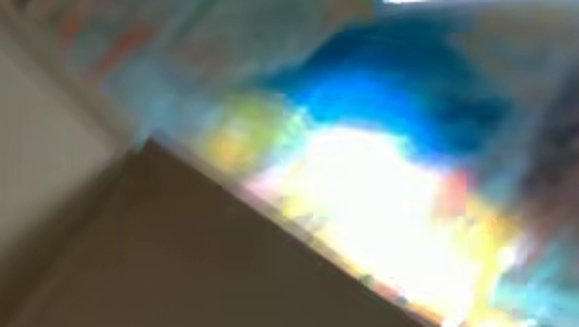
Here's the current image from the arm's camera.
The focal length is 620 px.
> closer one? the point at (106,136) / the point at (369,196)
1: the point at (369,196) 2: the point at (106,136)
2
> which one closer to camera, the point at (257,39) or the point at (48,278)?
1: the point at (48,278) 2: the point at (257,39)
1
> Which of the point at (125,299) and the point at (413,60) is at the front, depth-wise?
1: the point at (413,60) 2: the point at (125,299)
2
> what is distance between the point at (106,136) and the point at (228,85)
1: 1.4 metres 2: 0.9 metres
1
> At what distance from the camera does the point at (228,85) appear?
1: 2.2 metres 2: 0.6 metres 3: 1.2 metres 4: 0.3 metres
1
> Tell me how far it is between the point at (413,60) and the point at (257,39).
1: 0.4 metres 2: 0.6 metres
2
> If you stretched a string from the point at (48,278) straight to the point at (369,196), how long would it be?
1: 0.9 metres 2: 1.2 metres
2
